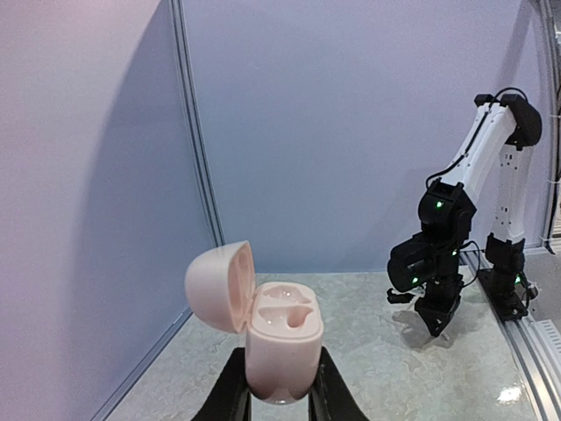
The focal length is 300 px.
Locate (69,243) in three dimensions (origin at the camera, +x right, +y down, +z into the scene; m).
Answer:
(-0.363, 0.065, 0.431)

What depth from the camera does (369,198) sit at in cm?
77.1

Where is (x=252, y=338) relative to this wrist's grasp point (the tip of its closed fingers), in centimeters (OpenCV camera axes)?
(-0.7, -2.1, -2.5)

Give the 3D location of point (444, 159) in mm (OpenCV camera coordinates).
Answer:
(430, -121, 679)

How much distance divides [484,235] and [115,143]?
975mm

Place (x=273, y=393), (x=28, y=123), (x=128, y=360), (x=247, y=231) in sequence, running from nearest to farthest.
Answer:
1. (x=273, y=393)
2. (x=28, y=123)
3. (x=128, y=360)
4. (x=247, y=231)

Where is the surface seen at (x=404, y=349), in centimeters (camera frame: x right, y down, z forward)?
(23.5, 26.5, 47.5)

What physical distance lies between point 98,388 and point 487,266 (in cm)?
95.0

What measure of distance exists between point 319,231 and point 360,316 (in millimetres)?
300

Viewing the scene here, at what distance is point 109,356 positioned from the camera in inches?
18.55

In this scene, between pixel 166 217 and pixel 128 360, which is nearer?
pixel 128 360

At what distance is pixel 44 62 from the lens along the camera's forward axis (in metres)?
0.37

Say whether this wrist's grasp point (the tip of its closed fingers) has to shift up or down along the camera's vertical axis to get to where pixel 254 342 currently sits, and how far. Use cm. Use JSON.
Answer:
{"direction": "up", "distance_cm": 2.0}

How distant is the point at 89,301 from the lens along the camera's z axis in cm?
45.6

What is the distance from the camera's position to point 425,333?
1.636 feet

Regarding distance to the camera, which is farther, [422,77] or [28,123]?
[422,77]

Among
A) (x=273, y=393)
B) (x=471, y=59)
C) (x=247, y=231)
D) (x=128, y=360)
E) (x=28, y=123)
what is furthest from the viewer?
(x=247, y=231)

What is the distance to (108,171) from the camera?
53.2 centimetres

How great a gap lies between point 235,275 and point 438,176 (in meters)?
0.44

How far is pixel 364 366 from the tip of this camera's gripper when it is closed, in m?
0.46

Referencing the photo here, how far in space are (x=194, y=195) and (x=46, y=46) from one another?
22.24 inches

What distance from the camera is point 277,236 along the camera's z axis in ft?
2.90

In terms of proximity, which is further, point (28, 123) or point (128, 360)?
point (128, 360)

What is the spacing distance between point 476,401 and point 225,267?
19.46 inches

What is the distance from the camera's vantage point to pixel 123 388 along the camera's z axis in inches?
18.23

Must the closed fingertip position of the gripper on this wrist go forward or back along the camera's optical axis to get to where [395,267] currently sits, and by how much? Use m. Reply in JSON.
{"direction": "forward", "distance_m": 0.327}

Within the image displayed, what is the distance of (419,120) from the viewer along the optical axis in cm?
67.1
